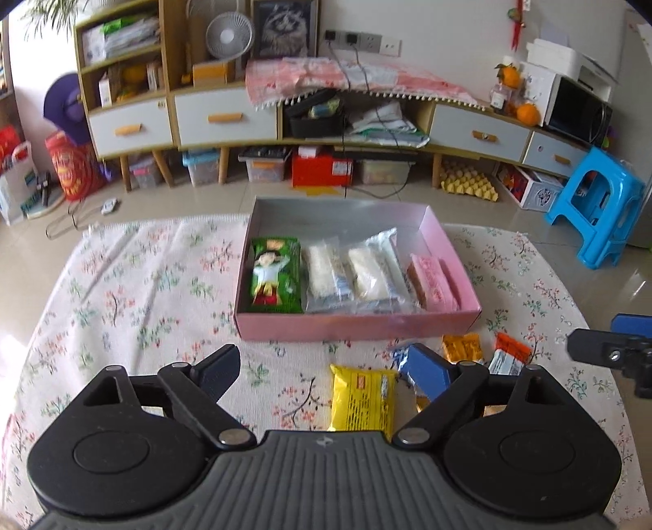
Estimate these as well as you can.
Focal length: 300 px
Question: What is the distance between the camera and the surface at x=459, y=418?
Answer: Roughly 2.7 in.

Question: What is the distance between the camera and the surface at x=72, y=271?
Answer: Roughly 13.1 in.

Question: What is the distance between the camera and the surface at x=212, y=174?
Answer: Roughly 43.3 in.

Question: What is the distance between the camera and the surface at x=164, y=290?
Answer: Roughly 12.9 in.

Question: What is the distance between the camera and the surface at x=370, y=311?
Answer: Roughly 11.3 in.

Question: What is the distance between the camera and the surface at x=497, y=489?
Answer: Roughly 1.6 in.

